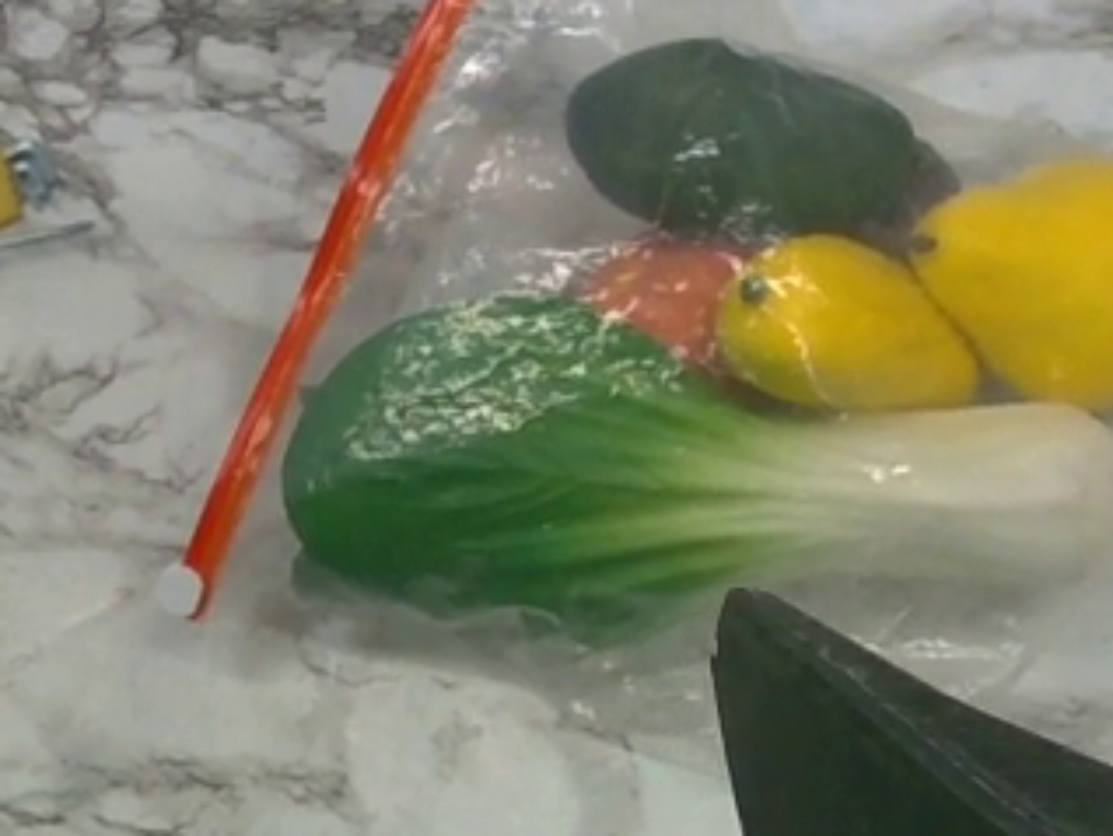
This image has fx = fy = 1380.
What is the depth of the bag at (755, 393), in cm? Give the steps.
Actual span ≈ 23.5 cm
Opposite edges: (340, 198), (1100, 555)
Span in pixels = √((1100 − 340)² + (555 − 198)²) = 840 px
Distance from the camera = focal length × actual span / span in pixels = 1380 × 23.5 / 840 = 38.6 cm
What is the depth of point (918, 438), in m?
0.377
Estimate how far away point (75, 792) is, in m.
0.459
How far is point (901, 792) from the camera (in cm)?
9.9
